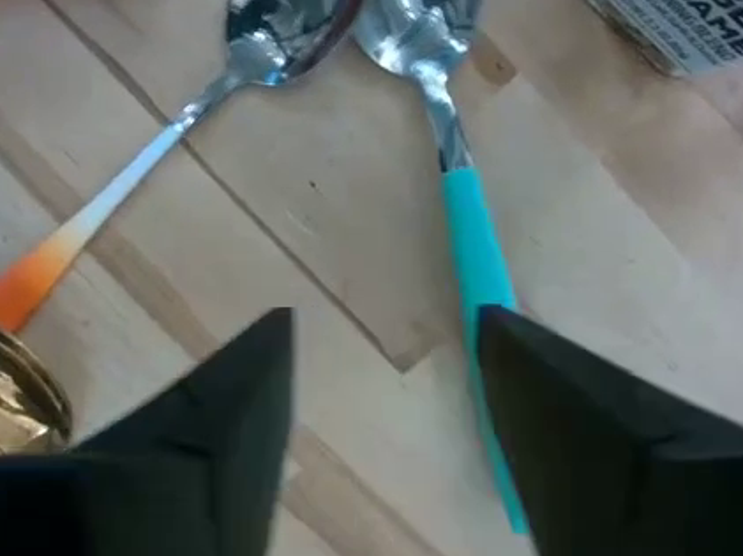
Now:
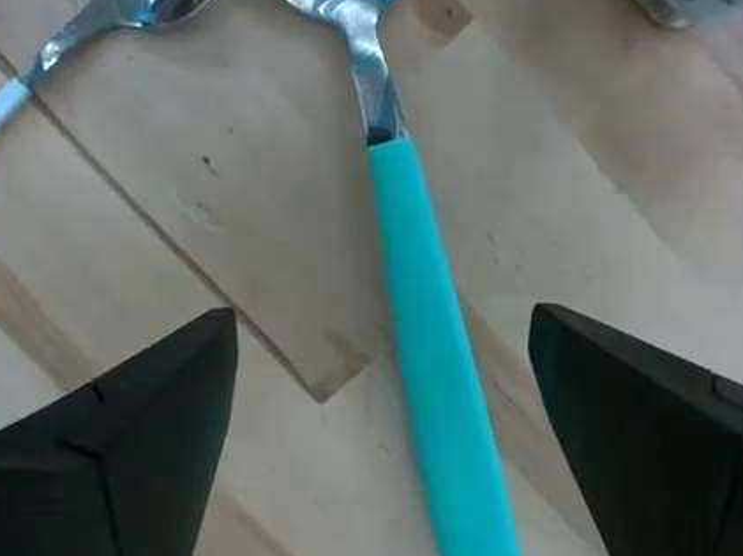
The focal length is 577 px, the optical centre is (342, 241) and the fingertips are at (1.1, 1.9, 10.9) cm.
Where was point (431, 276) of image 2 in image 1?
[493, 272]
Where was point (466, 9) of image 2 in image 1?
[512, 64]
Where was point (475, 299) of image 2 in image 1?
[526, 291]
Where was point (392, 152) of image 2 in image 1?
[462, 177]
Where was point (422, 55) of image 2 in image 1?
[481, 100]
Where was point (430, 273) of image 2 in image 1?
[492, 270]
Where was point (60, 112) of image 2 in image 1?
[202, 151]
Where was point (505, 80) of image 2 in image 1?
[545, 117]
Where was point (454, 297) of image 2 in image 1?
[511, 289]
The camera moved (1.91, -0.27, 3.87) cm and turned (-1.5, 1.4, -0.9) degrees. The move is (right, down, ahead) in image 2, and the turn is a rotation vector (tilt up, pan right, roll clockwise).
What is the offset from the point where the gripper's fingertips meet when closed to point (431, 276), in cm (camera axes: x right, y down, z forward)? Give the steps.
In image 1: (493, 272)
Lens distortion: small
With the camera's turn undone = (493, 272) rotated by (1.5, -1.4, 0.9) degrees = (477, 259)
Disparity in x = 477 - 431 = 46 px
Pixels from centre = 477 - 342 = 135 px
Depth = (focal length * move right - pixels from centre * move ahead) / disparity = (577 * 1.91 - 135 * 3.87) / 46 = (1102.07 - 522.45) / 46 = 579.62 / 46 = 12.6 cm
Right of the camera = (x - centre x) * depth / focal length = (431 - 342) * 12.6 / 577 = 1.9 cm
Down from the camera = (y - centre y) * depth / focal length = (276 - 241) * 12.6 / 577 = 0.8 cm
From the fingertips = (right, down, depth) - fingertips = (1.9, 0.8, 12.6) - (1.1, 1.9, 10.9) = (0.8, -1.1, 1.7) cm
Between the fingers? no
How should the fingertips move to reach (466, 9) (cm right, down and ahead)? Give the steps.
In image 1: (512, 64)
Lens distortion: small
With the camera's turn undone = (512, 64) rotated by (1.5, -1.4, 0.9) degrees = (501, 51)
Disparity in y = 51 - 9 = 42 px
Pixels from centre = 51 - 241 = -190 px
Depth = (focal length * move down - pixels from centre * move ahead) / disparity = (577 * (-0.27) - (-190) * 3.87) / 42 = (-155.79 - (-735.3)) / 42 = 579.51 / 42 = 13.8 cm
Right of the camera = (x - centre x) * depth / focal length = (466 - 342) * 13.8 / 577 = 3.0 cm
Down from the camera = (y - centre y) * depth / focal length = (9 - 241) * 13.8 / 577 = -5.5 cm
From the fingertips = (right, down, depth) - fingertips = (3.0, -5.5, 13.8) - (1.1, 1.9, 10.9) = (1.9, -7.4, 2.9) cm
Between the fingers? no
